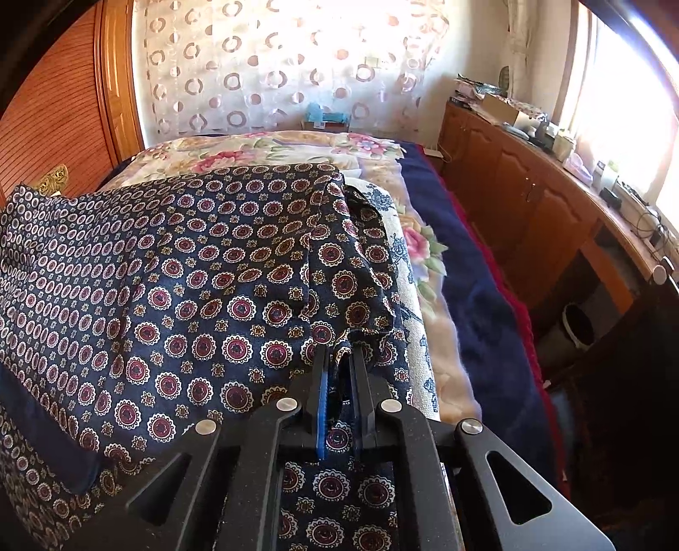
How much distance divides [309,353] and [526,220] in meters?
1.21

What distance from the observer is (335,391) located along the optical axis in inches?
4.27

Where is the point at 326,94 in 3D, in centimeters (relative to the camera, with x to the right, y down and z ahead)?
(-10.2, -133.6, 143.3)

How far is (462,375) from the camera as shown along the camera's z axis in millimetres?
413

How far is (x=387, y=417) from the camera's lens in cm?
7.1

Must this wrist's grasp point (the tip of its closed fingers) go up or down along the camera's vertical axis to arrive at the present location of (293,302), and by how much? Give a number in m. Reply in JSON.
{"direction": "up", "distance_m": 0.029}

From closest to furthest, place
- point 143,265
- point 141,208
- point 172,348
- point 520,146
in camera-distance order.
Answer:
point 172,348, point 143,265, point 141,208, point 520,146

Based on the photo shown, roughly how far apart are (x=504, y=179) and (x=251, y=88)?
5.543 feet

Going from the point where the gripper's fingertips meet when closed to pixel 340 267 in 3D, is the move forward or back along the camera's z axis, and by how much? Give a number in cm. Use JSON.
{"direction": "forward", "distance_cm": 3.2}

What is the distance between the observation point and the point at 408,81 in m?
1.33

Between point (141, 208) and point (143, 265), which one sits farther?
point (141, 208)

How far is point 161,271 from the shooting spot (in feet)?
0.51

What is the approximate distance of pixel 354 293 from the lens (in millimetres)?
153

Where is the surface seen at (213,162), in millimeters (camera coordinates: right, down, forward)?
(-515, -511, 878)

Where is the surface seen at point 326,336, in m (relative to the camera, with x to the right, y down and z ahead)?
(-0.008, 0.026, 0.139)

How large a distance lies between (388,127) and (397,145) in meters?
0.71

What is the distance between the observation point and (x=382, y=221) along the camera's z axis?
20.6 centimetres

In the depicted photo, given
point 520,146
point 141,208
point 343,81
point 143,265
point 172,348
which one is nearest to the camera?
point 172,348

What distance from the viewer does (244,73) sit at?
1.24 m

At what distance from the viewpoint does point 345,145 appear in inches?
40.22

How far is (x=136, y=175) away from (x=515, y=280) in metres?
1.76

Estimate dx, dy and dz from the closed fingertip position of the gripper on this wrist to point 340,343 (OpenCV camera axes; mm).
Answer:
(-1, -9, 0)

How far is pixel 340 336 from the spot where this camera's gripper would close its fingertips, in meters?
0.01

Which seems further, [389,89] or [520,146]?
[389,89]

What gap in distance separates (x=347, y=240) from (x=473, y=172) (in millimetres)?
1511

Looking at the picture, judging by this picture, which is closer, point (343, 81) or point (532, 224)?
point (532, 224)

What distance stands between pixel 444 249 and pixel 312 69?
158.8 centimetres
